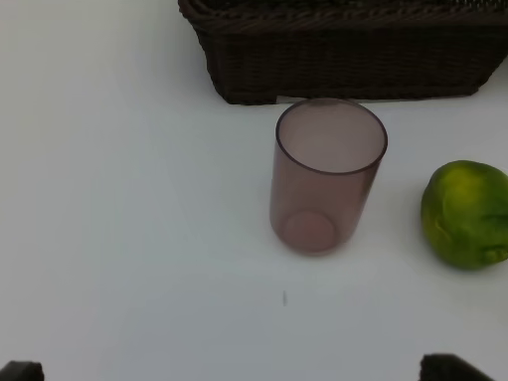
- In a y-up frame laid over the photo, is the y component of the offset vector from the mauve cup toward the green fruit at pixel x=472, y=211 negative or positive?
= negative
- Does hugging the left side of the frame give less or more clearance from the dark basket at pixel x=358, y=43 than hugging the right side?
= more
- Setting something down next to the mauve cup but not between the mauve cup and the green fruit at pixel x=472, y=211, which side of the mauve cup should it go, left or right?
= left
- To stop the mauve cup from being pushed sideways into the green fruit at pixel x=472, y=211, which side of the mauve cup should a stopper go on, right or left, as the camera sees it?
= right
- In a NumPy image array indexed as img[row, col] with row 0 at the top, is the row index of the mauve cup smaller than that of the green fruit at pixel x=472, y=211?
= yes
